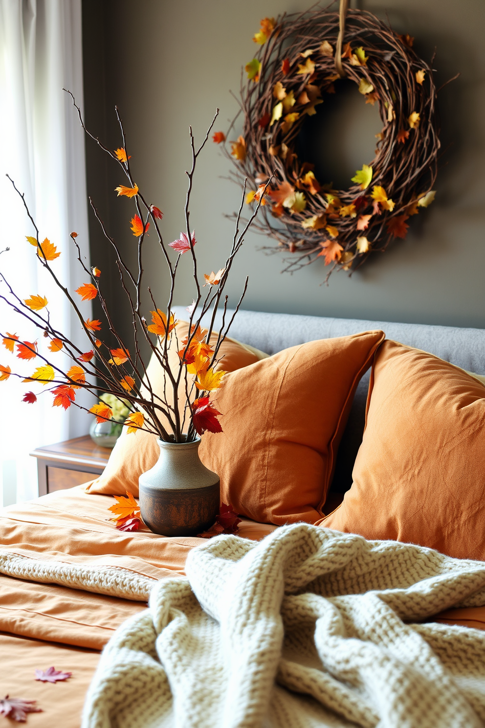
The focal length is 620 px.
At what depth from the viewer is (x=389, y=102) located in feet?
6.24

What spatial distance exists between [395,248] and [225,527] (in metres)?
1.14

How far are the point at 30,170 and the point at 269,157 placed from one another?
3.06 ft

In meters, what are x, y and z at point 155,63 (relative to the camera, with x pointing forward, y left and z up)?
(2.54, 0.36, 1.24)

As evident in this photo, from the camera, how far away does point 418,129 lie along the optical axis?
188 cm

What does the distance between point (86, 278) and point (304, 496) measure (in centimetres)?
153

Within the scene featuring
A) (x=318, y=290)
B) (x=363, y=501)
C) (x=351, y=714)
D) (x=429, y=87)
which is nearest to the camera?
(x=351, y=714)

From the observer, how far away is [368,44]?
1.94 m

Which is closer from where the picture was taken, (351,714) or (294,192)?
(351,714)

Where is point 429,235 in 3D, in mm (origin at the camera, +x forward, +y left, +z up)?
(2006, -609, 419)

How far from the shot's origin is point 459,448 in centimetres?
124

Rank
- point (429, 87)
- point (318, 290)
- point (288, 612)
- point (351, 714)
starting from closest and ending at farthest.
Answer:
point (351, 714), point (288, 612), point (429, 87), point (318, 290)

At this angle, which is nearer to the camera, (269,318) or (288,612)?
(288,612)

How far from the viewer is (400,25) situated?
197 centimetres

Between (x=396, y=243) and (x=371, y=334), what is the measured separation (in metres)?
0.61

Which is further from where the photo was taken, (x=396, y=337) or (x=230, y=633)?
(x=396, y=337)

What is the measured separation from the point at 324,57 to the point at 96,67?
45.0 inches

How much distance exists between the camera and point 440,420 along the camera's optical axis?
4.24ft

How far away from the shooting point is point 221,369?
1715 mm

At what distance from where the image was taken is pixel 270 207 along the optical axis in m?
2.19

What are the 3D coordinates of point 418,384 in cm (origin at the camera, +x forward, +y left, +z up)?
(138, -39, -5)

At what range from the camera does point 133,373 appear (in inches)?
99.0

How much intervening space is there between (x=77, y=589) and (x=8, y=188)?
66.3 inches
